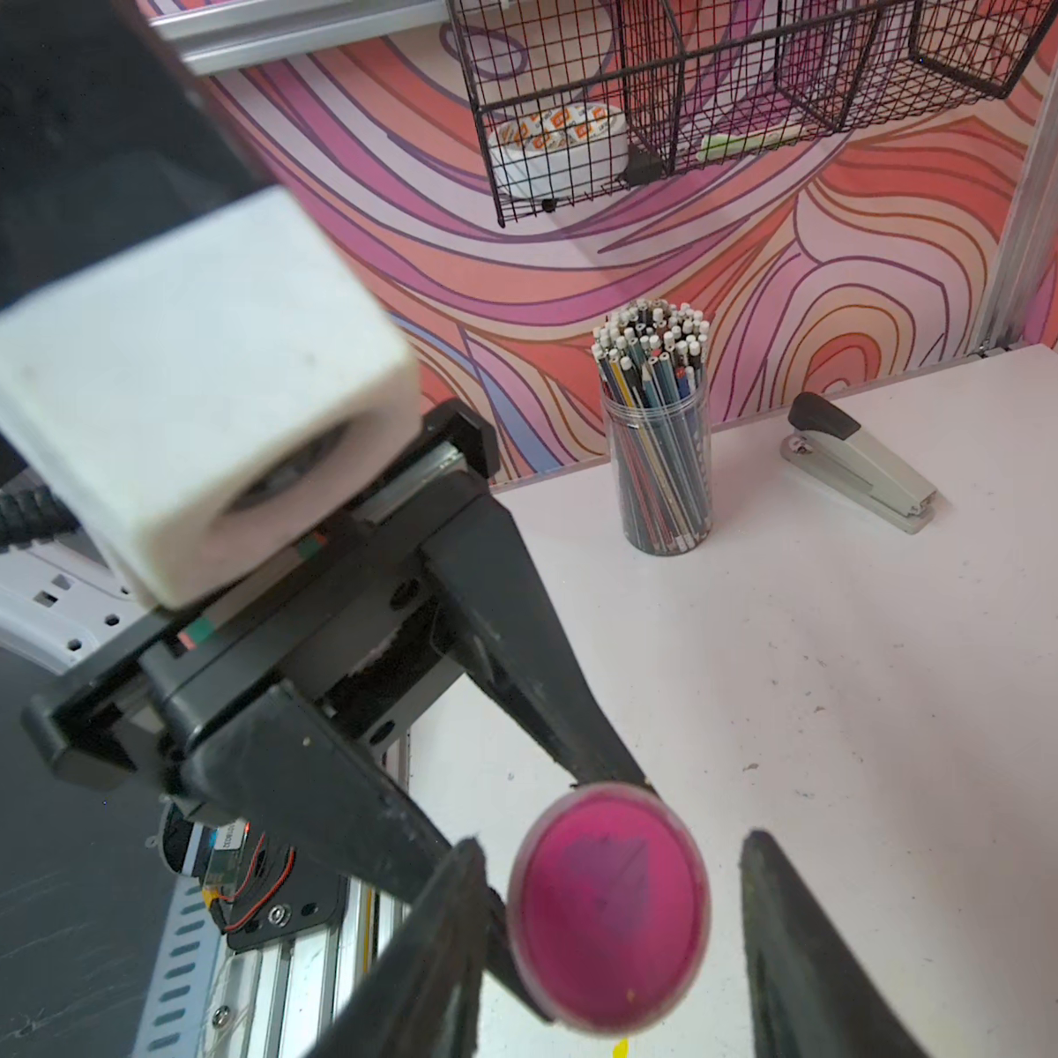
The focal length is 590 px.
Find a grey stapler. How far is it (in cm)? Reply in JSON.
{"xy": [860, 465], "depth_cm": 52.1}
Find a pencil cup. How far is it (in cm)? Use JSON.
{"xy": [657, 460], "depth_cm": 46.6}
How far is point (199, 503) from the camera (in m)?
0.054
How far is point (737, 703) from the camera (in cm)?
42.9
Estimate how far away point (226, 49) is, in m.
0.404
